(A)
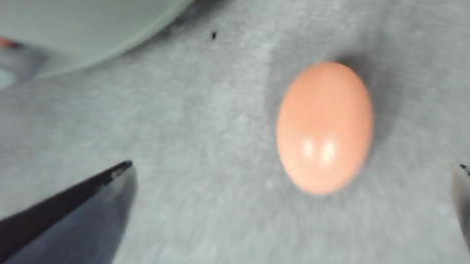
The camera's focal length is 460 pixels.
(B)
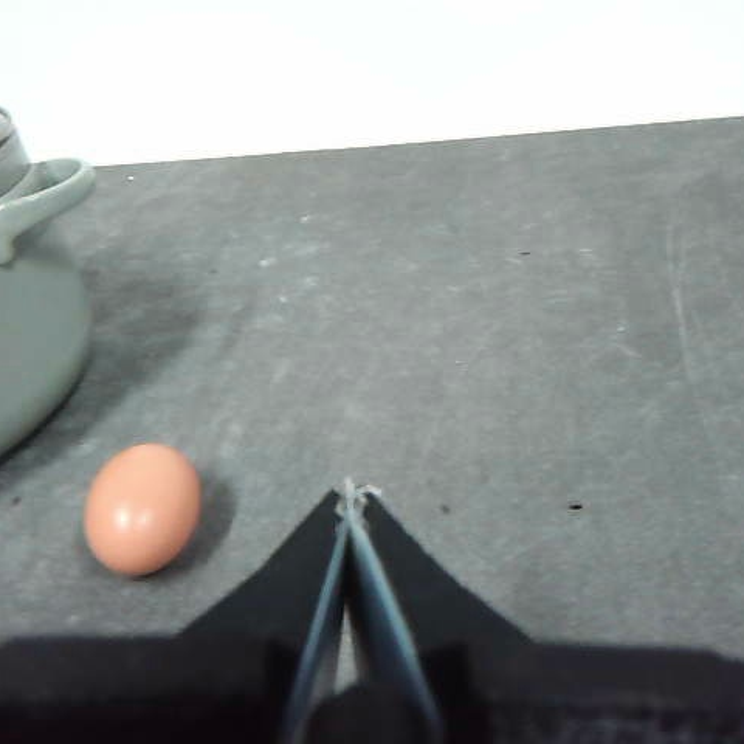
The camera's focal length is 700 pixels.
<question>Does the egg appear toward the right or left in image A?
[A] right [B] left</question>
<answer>[A] right</answer>
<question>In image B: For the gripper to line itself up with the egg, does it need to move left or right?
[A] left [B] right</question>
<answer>[A] left</answer>
